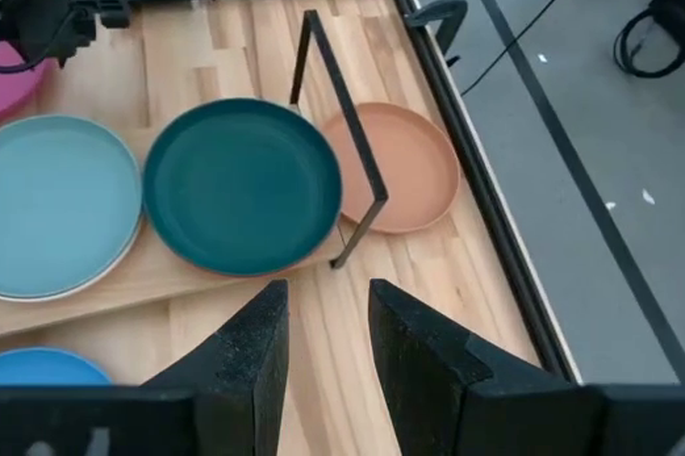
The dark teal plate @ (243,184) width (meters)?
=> 0.191 m
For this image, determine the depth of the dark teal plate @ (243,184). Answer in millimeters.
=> 428 mm
